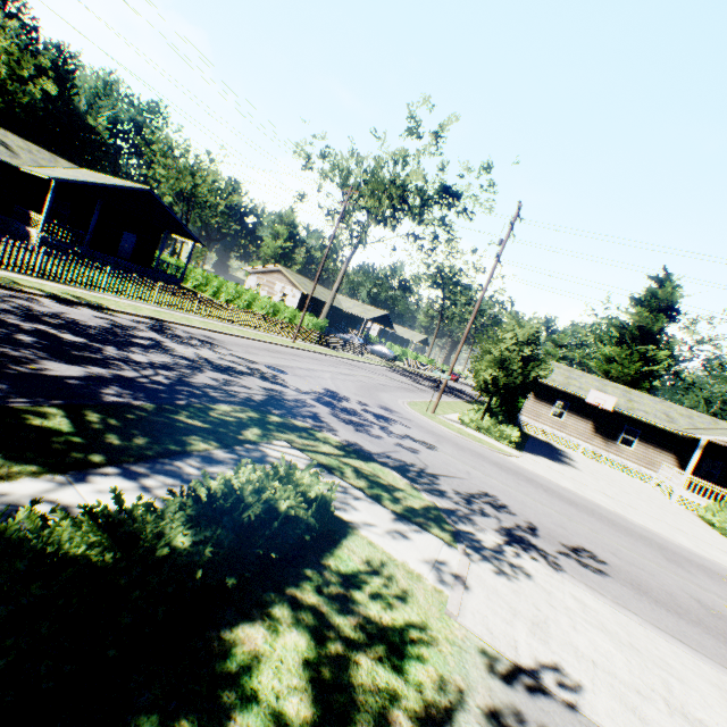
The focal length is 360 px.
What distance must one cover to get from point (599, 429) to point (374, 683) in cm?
3124

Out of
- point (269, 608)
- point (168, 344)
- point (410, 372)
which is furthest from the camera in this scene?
point (410, 372)

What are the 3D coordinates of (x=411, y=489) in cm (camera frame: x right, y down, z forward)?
(110, 286, 828)

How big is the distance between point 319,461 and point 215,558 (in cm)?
414

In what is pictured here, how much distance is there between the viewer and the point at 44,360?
7609 millimetres

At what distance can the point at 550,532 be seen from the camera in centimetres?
930

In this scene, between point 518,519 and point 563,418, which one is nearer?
point 518,519

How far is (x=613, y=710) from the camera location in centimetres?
428

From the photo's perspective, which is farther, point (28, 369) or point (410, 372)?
point (410, 372)

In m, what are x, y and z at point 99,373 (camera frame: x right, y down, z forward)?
(-5.87, 0.21, 8.09)

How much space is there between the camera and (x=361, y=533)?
5.71 m

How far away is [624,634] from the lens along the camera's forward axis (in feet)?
19.4

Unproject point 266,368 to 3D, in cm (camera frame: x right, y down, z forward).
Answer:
(-404, 21, 1513)

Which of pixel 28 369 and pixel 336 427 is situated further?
pixel 336 427

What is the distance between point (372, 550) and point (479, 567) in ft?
7.01

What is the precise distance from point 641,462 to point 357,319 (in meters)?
44.4

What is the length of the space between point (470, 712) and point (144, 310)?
1815 centimetres

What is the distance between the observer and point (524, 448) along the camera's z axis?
70.6 ft

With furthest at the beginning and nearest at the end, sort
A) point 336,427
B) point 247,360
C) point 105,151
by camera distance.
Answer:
point 105,151 → point 247,360 → point 336,427

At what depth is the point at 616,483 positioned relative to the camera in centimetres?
2209

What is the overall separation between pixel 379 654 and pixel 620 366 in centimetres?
4311

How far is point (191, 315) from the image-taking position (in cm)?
2086

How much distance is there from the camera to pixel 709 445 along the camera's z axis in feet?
84.1
